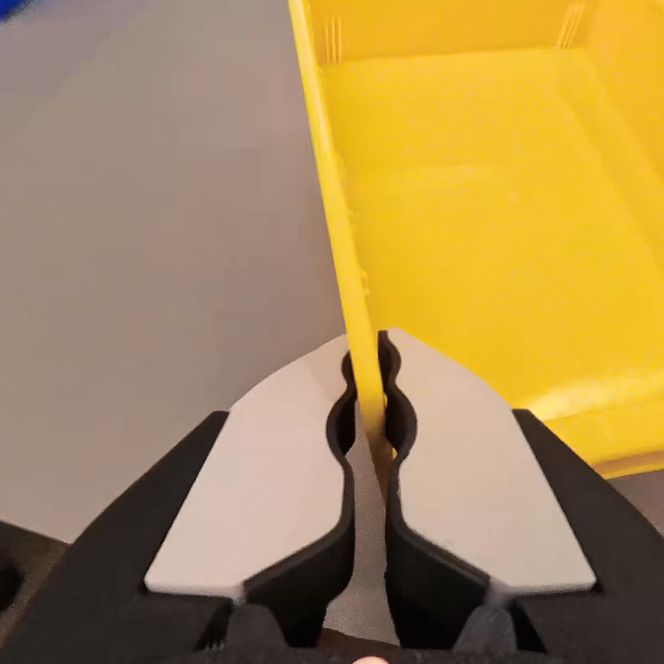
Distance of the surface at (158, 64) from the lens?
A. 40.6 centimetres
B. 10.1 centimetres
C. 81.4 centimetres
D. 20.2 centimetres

A. 40.6 centimetres

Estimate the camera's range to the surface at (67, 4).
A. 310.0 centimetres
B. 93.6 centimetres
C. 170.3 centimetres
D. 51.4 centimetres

D. 51.4 centimetres

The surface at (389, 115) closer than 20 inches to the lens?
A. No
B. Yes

B. Yes

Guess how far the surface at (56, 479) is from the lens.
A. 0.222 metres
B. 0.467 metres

A. 0.222 metres

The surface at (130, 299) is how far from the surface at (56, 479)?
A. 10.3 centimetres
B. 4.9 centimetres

A. 10.3 centimetres

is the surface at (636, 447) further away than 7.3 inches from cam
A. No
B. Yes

A. No

